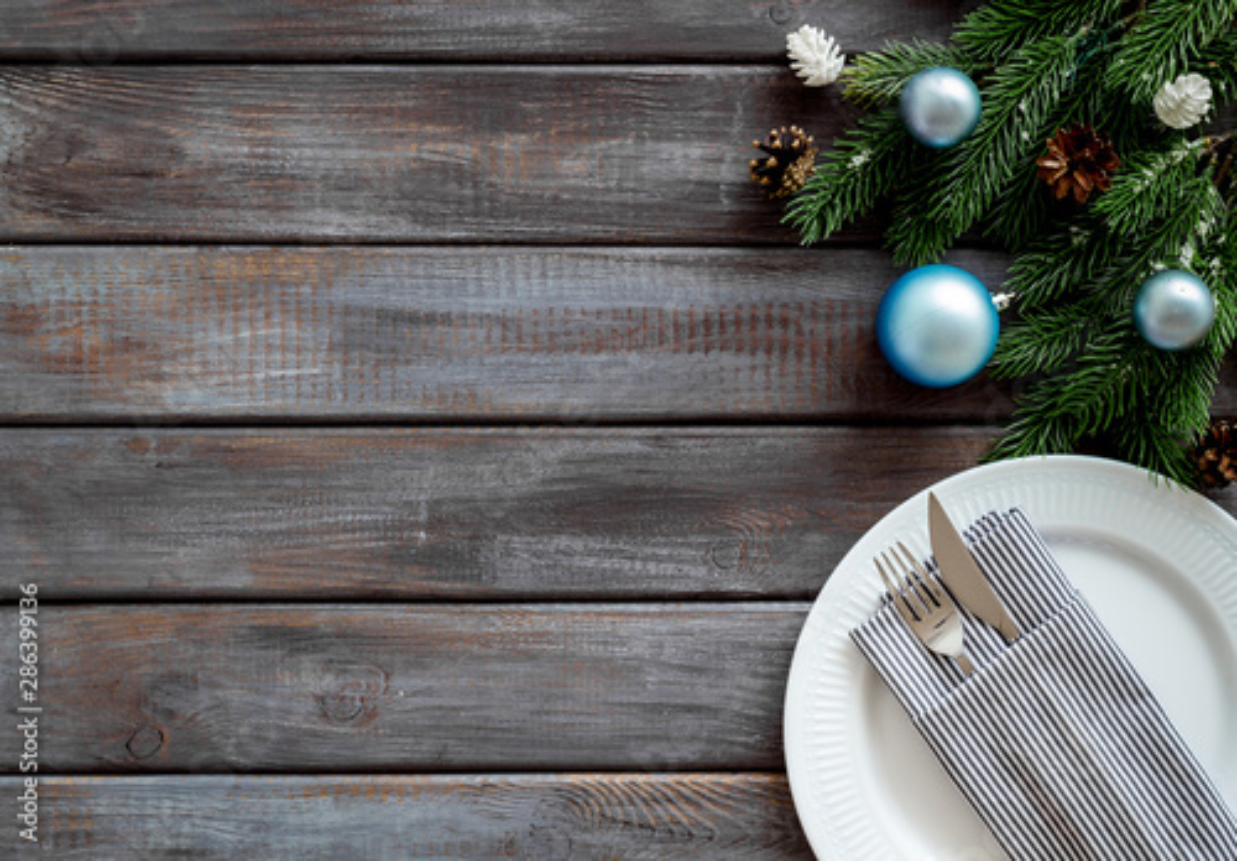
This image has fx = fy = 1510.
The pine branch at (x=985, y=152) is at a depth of 0.756 m.
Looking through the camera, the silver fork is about 0.747 m away.
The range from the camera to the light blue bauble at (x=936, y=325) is 0.727 m.
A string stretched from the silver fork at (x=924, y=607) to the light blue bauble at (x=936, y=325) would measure 0.140 m.
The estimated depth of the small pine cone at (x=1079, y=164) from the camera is 0.741 m.
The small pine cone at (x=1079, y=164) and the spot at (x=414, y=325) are 0.345 m apart.
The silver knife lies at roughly 0.744 m from the camera.
